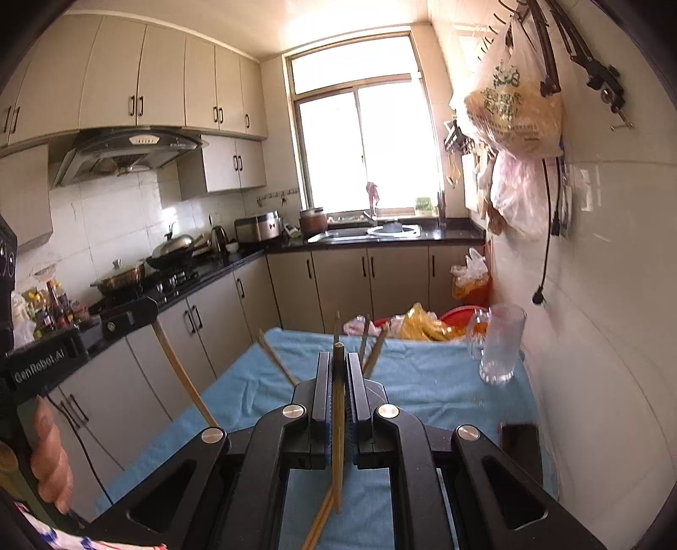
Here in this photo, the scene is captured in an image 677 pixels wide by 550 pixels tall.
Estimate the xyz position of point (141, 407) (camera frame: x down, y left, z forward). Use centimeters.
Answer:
(51.1, 85.2, 83.4)

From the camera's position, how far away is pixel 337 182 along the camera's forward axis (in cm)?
208.0

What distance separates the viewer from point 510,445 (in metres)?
0.29

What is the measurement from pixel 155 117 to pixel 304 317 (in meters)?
1.68

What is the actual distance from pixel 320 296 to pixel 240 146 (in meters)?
1.37

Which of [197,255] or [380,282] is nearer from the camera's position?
[380,282]

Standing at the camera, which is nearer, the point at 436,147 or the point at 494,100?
the point at 494,100

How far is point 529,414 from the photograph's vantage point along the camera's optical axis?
0.34m

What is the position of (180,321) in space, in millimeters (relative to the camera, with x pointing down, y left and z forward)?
(142, 746, 1101)

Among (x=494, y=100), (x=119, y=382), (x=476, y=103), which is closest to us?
(x=494, y=100)

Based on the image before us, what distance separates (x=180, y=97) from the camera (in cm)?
102.6

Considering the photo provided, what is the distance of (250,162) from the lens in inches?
74.90

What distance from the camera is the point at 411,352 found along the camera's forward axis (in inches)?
23.55

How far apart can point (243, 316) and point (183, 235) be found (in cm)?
63.3

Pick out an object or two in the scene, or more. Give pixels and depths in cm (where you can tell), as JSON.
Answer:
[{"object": "black phone", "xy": [518, 435], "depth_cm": 30.2}, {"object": "glass mug", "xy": [499, 346]}]

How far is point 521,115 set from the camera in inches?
12.66

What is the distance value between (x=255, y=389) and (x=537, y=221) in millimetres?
801

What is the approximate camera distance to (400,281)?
1.55 metres
